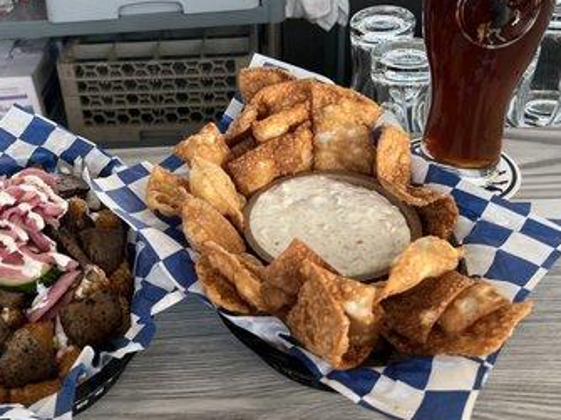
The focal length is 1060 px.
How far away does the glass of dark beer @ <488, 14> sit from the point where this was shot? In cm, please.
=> 75.3 cm.
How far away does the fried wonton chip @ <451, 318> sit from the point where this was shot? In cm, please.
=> 61.6 cm.
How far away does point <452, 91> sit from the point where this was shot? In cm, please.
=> 80.4 cm.
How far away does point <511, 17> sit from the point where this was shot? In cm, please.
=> 75.0 cm.
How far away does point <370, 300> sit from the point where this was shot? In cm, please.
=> 60.8 cm.
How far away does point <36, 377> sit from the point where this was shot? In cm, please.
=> 66.0 cm.
